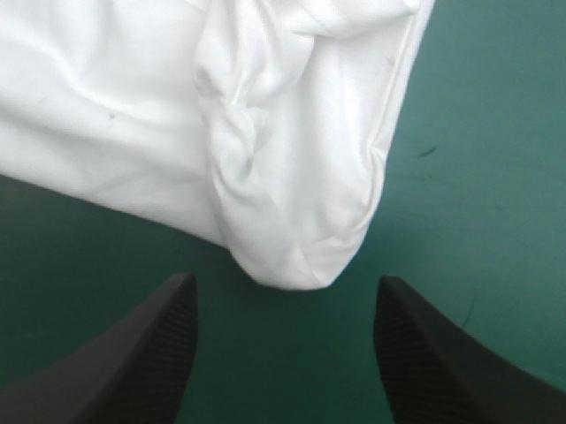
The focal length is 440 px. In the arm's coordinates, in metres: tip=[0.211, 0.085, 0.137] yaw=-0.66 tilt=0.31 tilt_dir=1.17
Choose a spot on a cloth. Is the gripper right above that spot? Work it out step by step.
Cloth: at (233, 123)
Where the gripper would land: (293, 272)
Gap right in the picture ≈ -0.021 m
Gap up in the picture ≈ 0.053 m
Picture right, in the arm's axes = (cos(yaw), sin(yaw)) = (cos(-0.66), sin(-0.66)) = (0.790, -0.613)
Picture up, in the arm's axes = (-sin(yaw), cos(yaw)) = (0.613, 0.790)
Move = gap right · picture right + gap up · picture up = -0.021 · (0.790, -0.613) + 0.053 · (0.613, 0.790) = (0.016, 0.055) m
New position = tip + move = (0.211, 0.085) + (0.016, 0.055) = (0.227, 0.140) m
Distance to move = √(0.016² + 0.055²) = 0.057 m
Lined up (within 0.02 m)? 0.057 ≥ 0.02, so no
